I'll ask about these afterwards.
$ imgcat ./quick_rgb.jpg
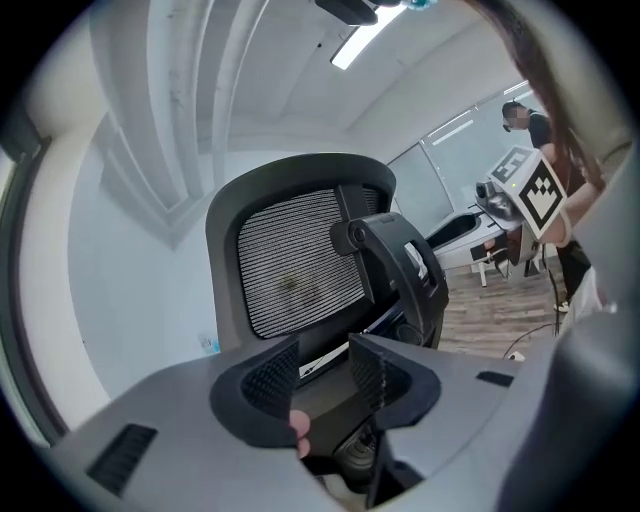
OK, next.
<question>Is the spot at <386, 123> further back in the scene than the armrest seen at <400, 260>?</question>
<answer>Yes</answer>
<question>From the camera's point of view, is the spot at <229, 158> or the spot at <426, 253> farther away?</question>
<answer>spot at <229, 158></answer>
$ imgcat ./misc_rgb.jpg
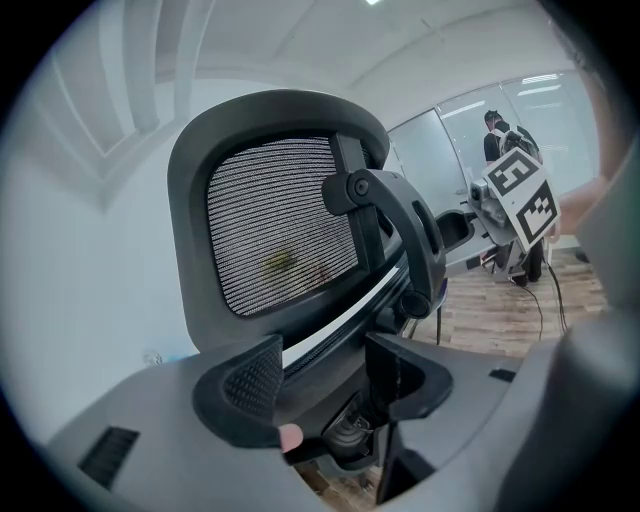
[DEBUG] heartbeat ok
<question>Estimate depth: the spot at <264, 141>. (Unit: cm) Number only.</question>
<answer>8.6</answer>
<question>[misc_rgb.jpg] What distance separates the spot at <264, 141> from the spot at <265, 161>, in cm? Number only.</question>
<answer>1.4</answer>
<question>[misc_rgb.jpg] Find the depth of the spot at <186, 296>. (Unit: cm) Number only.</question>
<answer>7.2</answer>
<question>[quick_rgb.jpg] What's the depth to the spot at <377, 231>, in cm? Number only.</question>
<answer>11.5</answer>
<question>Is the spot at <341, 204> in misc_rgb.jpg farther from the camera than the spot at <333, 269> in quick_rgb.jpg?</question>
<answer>No</answer>
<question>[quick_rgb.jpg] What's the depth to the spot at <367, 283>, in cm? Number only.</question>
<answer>16.8</answer>
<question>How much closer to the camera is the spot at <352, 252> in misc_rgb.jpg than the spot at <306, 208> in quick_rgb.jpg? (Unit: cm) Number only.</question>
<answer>2.4</answer>
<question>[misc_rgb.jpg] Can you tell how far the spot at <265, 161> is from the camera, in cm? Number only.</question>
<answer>9.4</answer>
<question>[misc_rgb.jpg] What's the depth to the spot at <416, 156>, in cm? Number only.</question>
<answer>183.7</answer>
